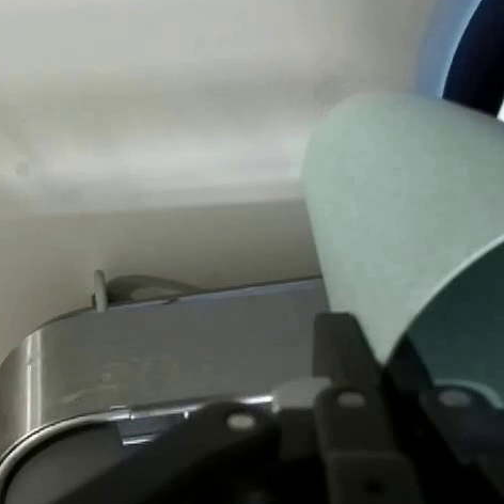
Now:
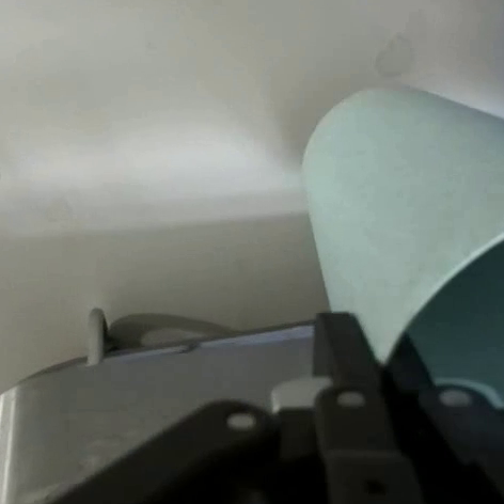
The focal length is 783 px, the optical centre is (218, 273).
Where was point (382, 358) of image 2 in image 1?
on the gripper
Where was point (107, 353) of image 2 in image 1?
[109, 304]
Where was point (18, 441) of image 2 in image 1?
[50, 366]
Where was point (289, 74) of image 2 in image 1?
[251, 98]
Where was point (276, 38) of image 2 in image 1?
[242, 72]
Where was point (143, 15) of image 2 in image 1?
[144, 53]
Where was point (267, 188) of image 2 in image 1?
[231, 182]
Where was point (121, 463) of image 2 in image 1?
on the gripper
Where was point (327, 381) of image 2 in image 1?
on the gripper
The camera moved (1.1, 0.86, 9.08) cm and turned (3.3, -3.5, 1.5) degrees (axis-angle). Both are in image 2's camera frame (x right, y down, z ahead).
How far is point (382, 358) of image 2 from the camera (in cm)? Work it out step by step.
Match in image 1: it moves with the camera, so can't triangulate
Depth ≈ 14.7 cm
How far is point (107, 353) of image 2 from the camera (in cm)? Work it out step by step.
Match in image 1: (109, 304)
Lens distortion: small
Without the rotation = (109, 304) rotated by (-3.3, 3.5, -1.5) degrees = (159, 351)
Shift in x = 159 − 107 = 52 px
Pixels from centre = 159 − 218 = -59 px
Depth = (focal length × move right − pixels from centre × move ahead) / shift = (783 × 1.1 − (-59) × 9.08) / 52 = (861.3 − (-535.72)) / 52 = 1397.02 / 52 = 26.9 cm
